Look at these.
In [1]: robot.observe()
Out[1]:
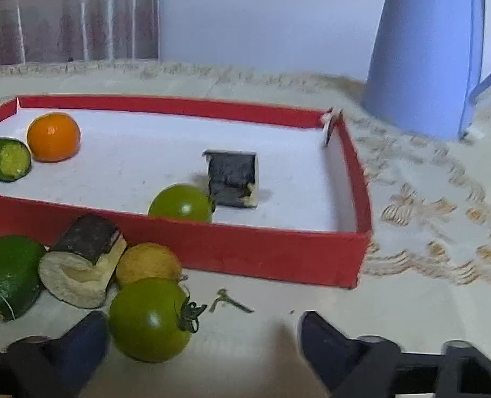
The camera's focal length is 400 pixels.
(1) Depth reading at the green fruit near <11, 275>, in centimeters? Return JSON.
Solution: {"result_cm": 15.8}
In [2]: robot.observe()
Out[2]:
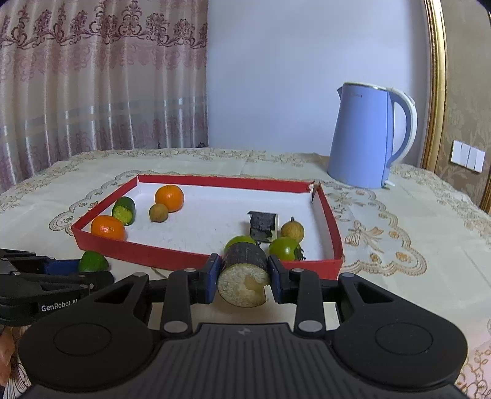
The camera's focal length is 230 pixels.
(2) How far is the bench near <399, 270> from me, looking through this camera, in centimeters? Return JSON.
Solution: {"result_cm": 22.2}
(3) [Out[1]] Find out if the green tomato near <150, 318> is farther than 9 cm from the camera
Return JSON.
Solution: {"result": true}
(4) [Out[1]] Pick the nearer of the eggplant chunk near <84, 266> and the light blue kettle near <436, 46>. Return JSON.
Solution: {"result": "eggplant chunk"}
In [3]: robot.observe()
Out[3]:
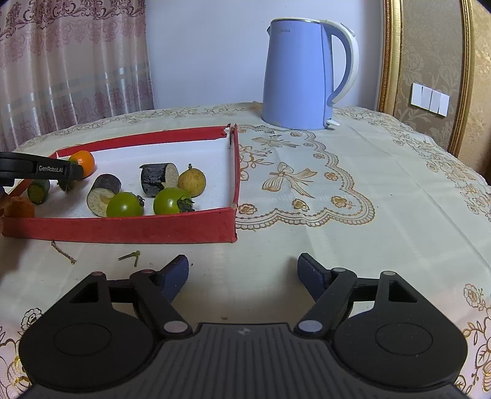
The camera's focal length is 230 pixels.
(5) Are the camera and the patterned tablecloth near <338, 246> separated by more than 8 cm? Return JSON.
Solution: {"result": true}
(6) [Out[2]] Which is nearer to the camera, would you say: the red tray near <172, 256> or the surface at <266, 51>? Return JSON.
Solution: {"result": "red tray near <172, 256>"}
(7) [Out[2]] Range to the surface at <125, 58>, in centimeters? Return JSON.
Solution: {"result_cm": 81.3}
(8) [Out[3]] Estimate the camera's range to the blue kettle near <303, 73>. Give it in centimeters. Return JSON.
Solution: {"result_cm": 36.9}
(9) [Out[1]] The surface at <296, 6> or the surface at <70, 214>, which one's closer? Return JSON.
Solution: {"result": "surface at <70, 214>"}
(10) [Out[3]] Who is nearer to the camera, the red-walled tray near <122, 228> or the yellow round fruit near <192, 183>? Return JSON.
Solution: {"result": "red-walled tray"}
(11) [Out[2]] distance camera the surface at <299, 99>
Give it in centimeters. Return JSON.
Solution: {"result_cm": 104.0}
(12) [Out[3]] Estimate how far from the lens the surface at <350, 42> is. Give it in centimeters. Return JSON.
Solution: {"result_cm": 29.6}
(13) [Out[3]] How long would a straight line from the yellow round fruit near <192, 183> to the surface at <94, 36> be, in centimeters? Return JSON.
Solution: {"result_cm": 118.2}
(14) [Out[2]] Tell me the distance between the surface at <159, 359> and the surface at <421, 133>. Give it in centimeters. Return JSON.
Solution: {"result_cm": 110.4}
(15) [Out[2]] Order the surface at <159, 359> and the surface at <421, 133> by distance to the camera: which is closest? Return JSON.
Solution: {"result": "surface at <159, 359>"}
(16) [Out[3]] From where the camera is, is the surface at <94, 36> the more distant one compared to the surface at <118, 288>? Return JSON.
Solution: {"result": true}
